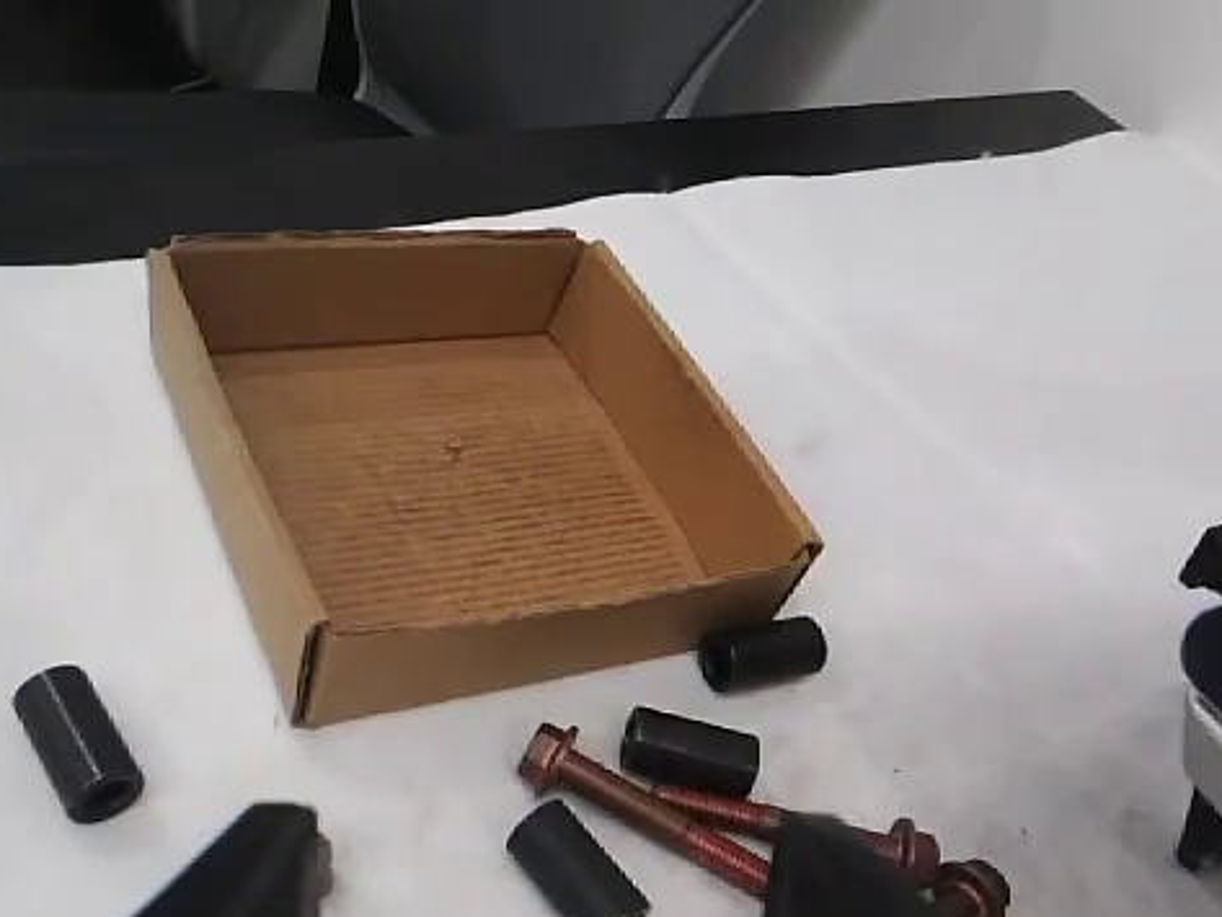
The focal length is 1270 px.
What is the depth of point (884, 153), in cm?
66.3
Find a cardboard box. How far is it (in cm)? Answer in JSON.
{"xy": [474, 659], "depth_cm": 32.7}
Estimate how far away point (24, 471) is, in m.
0.356
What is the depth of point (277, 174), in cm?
50.4
